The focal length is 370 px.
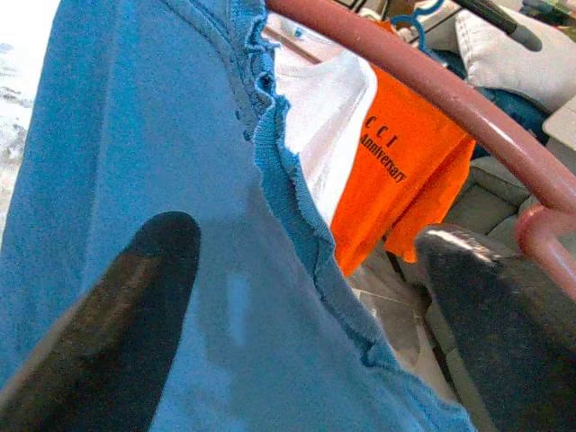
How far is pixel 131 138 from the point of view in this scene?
0.436ft

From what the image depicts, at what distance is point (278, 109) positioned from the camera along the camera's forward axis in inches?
4.24

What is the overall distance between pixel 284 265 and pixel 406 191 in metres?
0.61

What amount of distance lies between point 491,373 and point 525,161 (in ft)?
0.15

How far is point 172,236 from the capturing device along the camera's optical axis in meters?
0.08

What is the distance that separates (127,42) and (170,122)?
3.3 cm

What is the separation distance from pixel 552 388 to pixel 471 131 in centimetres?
5.8

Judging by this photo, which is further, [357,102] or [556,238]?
[357,102]

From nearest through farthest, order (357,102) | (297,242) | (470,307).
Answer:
(470,307) < (297,242) < (357,102)

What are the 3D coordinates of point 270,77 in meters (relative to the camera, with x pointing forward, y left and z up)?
(0.107, 0.006, 0.041)

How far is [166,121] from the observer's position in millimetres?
132

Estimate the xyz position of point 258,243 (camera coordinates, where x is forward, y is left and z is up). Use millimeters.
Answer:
(125, 11, -9)

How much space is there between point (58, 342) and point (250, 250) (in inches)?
2.86

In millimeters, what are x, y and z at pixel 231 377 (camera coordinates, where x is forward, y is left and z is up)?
(124, 20, -55)

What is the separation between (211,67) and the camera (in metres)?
0.12

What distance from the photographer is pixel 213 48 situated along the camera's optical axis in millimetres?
120

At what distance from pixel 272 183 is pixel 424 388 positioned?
7.7 cm

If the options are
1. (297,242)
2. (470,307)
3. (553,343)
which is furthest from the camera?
(297,242)

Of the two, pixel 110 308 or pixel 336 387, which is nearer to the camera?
pixel 110 308

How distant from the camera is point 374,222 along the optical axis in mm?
734

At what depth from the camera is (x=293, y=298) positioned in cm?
11.9

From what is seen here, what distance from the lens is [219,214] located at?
0.421 ft

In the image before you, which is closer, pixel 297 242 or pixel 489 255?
pixel 489 255
